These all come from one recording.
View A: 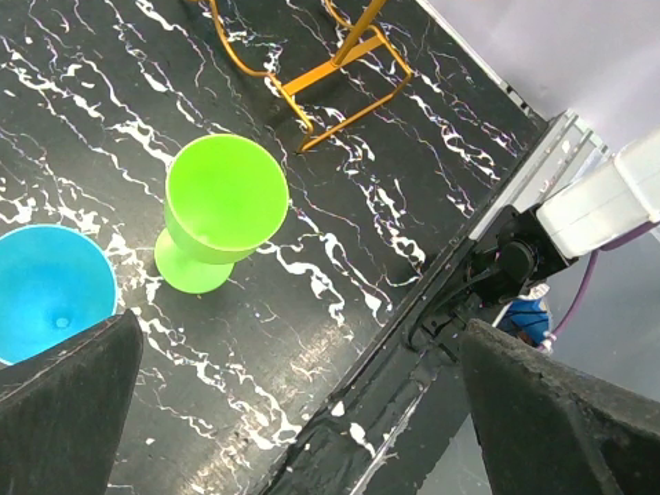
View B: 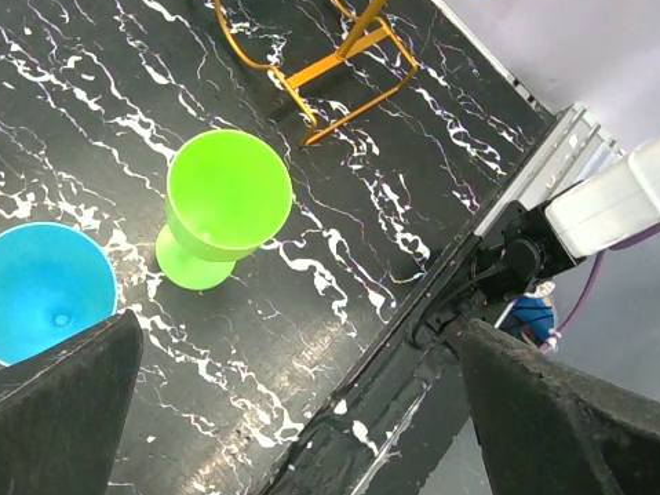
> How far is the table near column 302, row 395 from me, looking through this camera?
0.502 metres
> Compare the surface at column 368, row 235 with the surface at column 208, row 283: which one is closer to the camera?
the surface at column 208, row 283
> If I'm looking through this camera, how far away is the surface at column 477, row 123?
0.664 metres
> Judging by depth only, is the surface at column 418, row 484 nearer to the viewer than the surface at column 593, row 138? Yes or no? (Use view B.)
yes
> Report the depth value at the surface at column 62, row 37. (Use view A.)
0.512 metres
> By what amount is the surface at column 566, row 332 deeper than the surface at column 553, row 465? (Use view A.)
0.554 metres
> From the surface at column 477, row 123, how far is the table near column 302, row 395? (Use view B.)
0.388 metres
